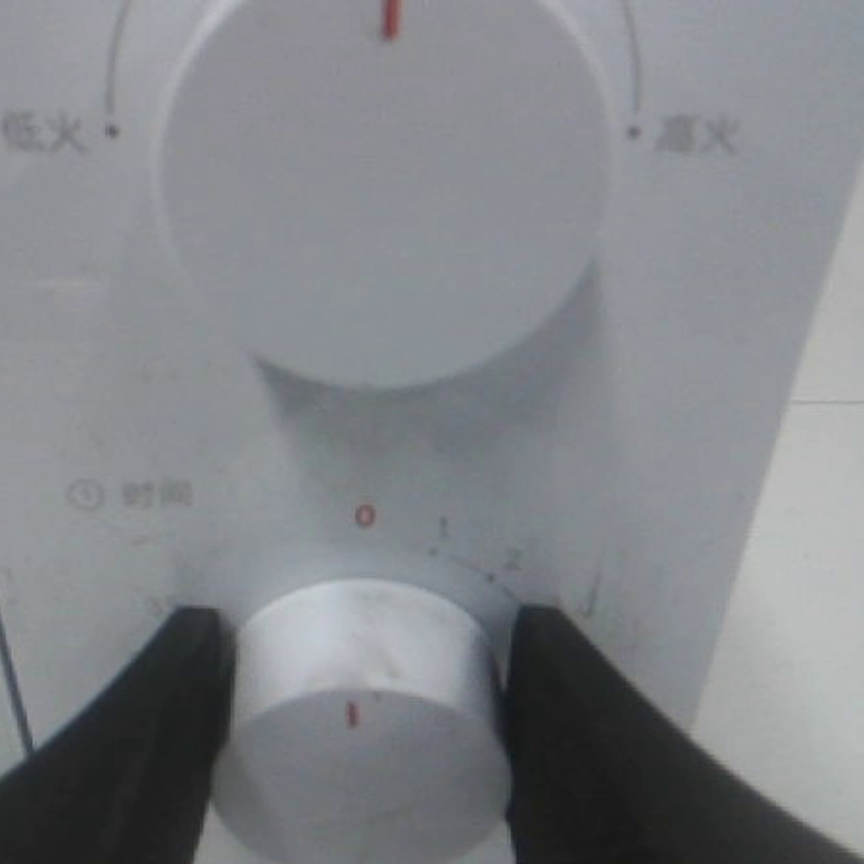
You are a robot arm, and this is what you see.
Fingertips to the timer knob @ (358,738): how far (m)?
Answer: 0.012 m
